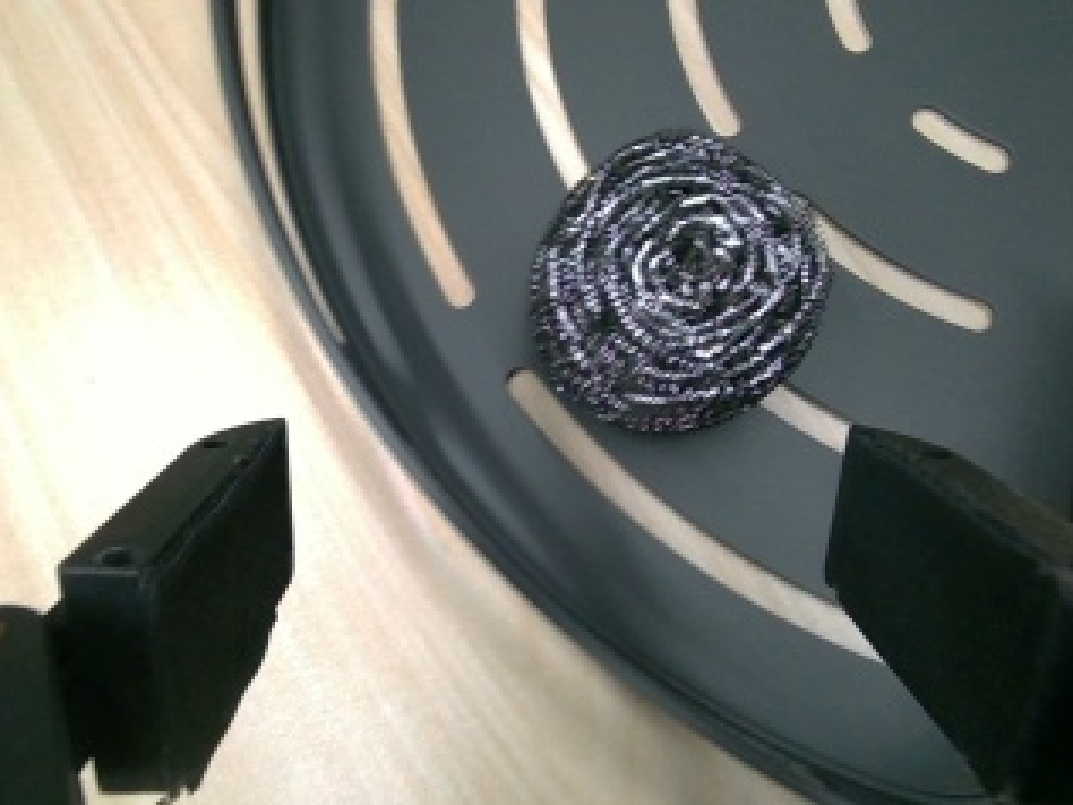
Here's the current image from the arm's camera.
Prompt: For my lab report, what is the width of the steel scourer at <684, 280> (inches)? Reply in plain English.
Response: The steel scourer at <684, 280>: about 2.2 in.

